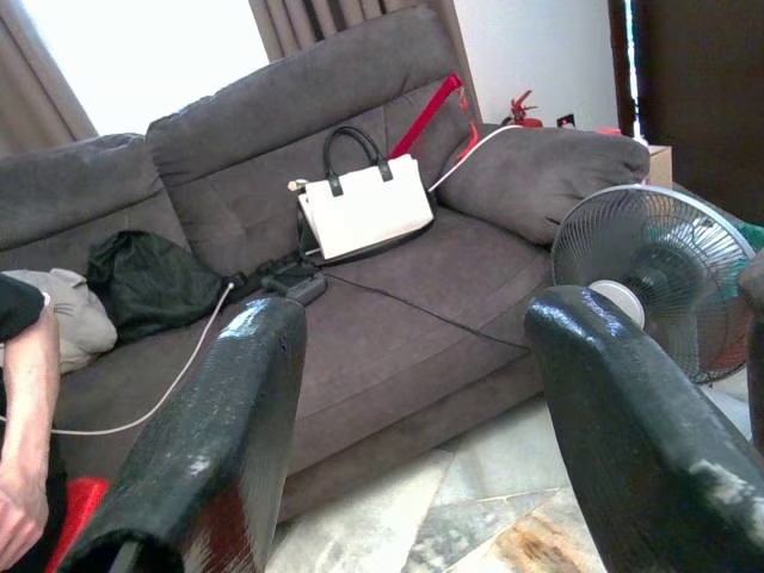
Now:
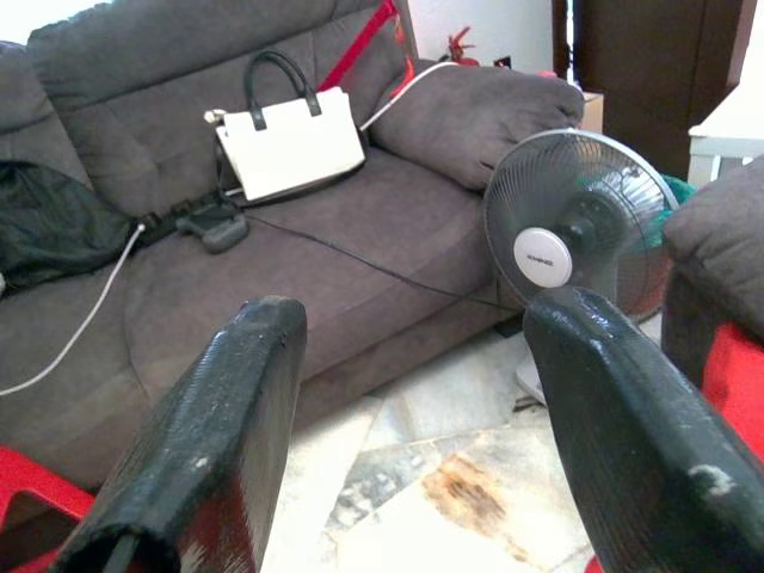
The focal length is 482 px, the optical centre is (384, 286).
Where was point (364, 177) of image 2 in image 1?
[433, 235]
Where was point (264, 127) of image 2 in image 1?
[340, 193]
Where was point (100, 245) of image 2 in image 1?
[196, 301]
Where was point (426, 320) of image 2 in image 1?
[497, 373]
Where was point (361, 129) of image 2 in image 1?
[429, 191]
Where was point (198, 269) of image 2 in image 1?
hidden
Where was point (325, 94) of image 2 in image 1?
[396, 161]
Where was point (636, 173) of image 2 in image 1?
[708, 224]
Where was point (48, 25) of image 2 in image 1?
[163, 118]
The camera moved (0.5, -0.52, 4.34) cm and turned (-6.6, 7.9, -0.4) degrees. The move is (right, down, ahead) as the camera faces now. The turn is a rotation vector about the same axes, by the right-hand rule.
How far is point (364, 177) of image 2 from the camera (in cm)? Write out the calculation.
In image 1: (433, 235)
Lens distortion: small
Corrected for the turn = (433, 235) rotated by (6.6, -7.9, 0.4) degrees = (367, 178)
Disparity in x = 367 - 364 = 3 px, too small to triangulate
Depth ≈ 103.3 cm
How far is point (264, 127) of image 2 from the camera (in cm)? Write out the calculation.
In image 1: (340, 193)
Lens distortion: small
Corrected for the turn = (340, 193) rotated by (6.6, -7.9, 0.4) degrees = (270, 130)
Disparity in x = 270 - 264 = 6 px, too small to triangulate
Depth ≈ 103.8 cm
